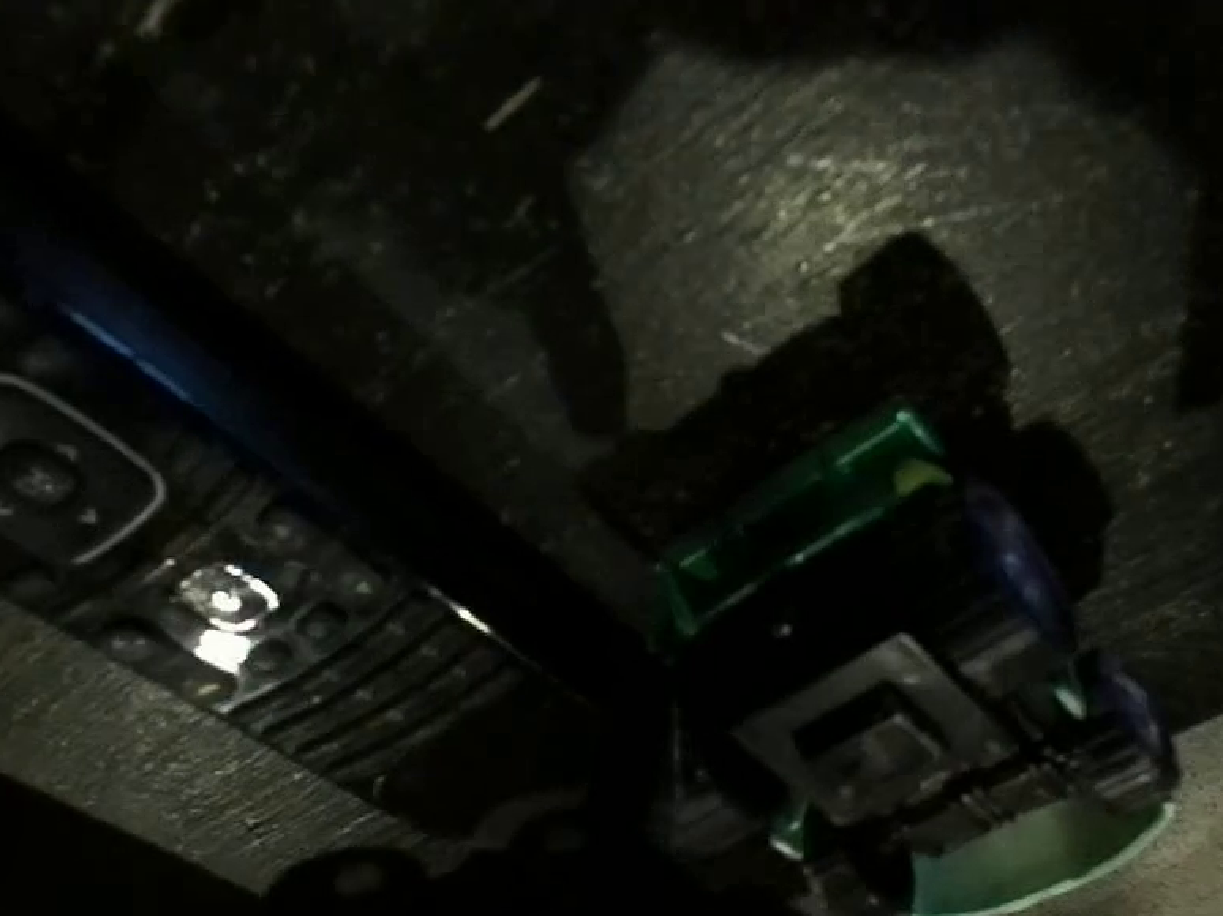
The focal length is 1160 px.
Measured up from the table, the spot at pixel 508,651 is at 1.8 cm.
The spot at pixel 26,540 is 1.9 cm above the table.
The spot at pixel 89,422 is 1.8 cm above the table.
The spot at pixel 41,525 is 1.9 cm above the table.
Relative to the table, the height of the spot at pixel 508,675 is 1.8 cm.
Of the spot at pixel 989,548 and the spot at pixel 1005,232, the spot at pixel 1005,232 is lower.
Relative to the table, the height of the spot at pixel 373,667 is 1.9 cm.
